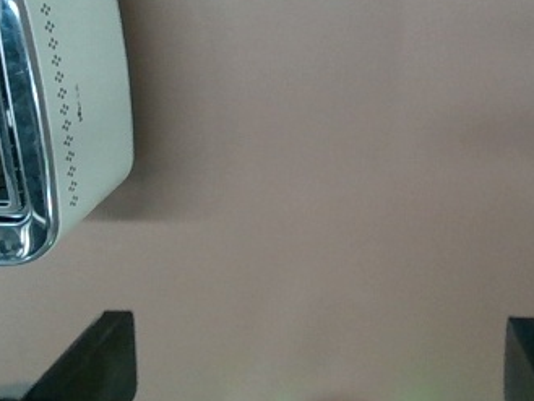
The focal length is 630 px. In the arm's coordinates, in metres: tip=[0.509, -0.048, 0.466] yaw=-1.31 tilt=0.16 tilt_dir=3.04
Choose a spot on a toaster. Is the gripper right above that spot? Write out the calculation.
Toaster: pixel (80, 90)
Going straight down, the gripper lands at: (376, 62)
Offset right in the picture ≈ -0.245 m
Offset up in the picture ≈ -0.001 m
Picture right, in the arm's axes = (cos(yaw), sin(yaw)) = (cos(-1.31), sin(-1.31)) = (0.258, -0.966)
Picture up, in the arm's axes = (-sin(yaw), cos(yaw)) = (0.966, 0.258)
Move = offset right × picture right + offset up × picture up = -0.245 × (0.258, -0.966) + (-0.001) × (0.966, 0.258) = (-0.064, 0.236) m
Target = tip + move = (0.509, -0.048) + (-0.064, 0.236) = (0.445, 0.188) m
Distance to move = √((-0.064)² + 0.236²) = 0.245 m
Lined up (within 0.02 m)? 0.245 ≥ 0.02, so no
